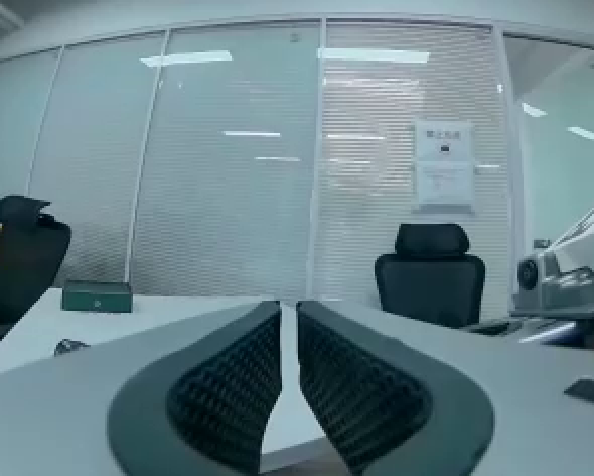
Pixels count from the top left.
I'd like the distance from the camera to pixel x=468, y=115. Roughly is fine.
1.5 meters.

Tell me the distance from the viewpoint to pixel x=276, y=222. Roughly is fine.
Its depth is about 1.6 meters.

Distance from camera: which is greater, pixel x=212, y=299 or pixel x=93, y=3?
My answer is pixel x=93, y=3.

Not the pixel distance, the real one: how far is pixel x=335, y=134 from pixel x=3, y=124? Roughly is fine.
It's about 2.8 meters.

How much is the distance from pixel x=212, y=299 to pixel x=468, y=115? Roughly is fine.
Approximately 1.6 meters.

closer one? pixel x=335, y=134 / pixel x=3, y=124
Looks like pixel x=335, y=134.

